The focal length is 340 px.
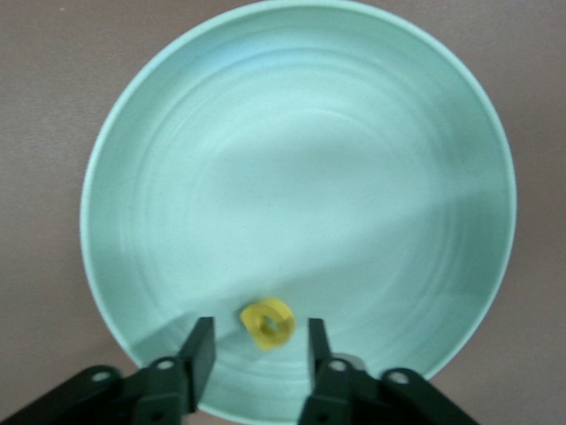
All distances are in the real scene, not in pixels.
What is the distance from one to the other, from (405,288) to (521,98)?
0.119 meters

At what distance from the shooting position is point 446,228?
18.2 cm

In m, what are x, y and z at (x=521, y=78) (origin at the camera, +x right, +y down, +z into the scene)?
(0.125, -0.072, 0.179)

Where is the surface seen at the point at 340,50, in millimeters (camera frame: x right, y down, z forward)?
(25, -73, 152)

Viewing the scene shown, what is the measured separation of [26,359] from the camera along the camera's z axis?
0.587ft

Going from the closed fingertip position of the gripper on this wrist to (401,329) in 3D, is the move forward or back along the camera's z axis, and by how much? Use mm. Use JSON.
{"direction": "forward", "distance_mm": 29}

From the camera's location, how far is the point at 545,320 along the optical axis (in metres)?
0.212

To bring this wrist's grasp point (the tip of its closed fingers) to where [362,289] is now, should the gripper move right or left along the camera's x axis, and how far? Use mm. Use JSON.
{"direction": "right", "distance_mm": 53}

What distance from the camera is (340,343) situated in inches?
7.61

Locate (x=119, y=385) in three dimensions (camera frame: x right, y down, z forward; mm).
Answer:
(-53, 55, 109)

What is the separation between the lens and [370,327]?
194mm

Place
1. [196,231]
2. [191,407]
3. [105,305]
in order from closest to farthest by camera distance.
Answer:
1. [191,407]
2. [105,305]
3. [196,231]

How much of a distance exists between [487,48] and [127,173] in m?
0.187

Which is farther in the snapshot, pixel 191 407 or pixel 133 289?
pixel 133 289

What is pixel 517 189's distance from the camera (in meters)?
0.192

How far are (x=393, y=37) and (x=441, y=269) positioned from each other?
0.120m

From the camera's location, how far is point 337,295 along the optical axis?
188 millimetres

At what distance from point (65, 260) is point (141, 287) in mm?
45

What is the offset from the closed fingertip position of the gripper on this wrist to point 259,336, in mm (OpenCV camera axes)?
(-3, 4, 15)

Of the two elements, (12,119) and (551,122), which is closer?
(12,119)

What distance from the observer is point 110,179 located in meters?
0.144

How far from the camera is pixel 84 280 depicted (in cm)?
17.4

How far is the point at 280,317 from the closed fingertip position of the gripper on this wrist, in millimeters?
16

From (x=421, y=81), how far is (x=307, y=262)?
10.3 centimetres

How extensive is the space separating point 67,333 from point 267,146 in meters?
0.143

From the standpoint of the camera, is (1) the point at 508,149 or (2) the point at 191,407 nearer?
(2) the point at 191,407

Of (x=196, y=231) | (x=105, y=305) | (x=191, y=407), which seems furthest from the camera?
(x=196, y=231)
